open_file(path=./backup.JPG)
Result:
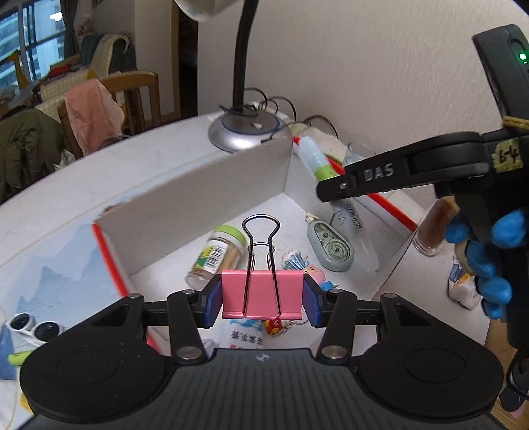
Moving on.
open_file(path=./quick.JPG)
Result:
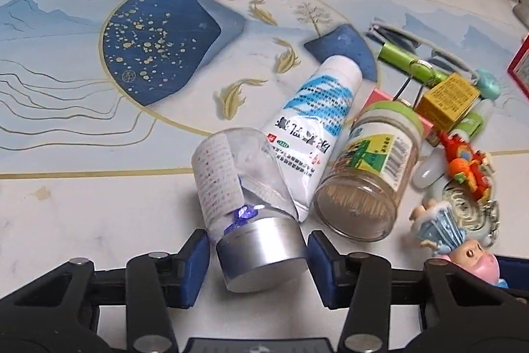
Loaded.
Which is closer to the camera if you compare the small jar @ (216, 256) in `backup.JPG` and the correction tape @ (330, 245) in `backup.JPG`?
the small jar
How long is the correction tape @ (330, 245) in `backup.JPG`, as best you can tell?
0.081 meters
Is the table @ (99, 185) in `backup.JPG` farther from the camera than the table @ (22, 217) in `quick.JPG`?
yep
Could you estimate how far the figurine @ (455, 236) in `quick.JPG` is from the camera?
0.170 meters
